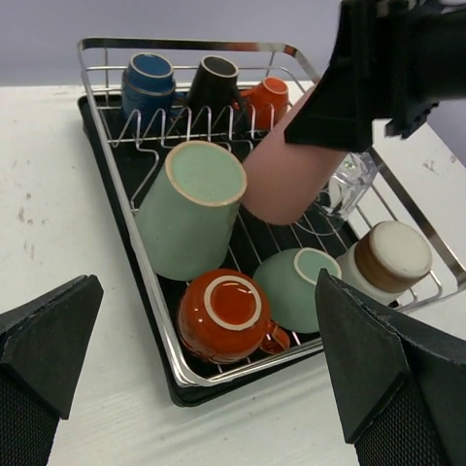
**Question:** Which one is closer to the lens, the teal cup @ x=185, y=216 or the dish rack @ x=134, y=152, in this image?
**Answer:** the teal cup

**Question:** Give an estimate of the overall length of the teal cup @ x=185, y=216. Answer in centimeters.
**Answer:** 13.6 cm

**Question:** Estimate depth: the tall salmon-pink cup @ x=287, y=174. Answer in centimeters.
**Answer:** 34.6 cm

**Question:** Could you tell me the width of the teal cup @ x=185, y=216 in centimeters?
**Answer:** 8.2 cm

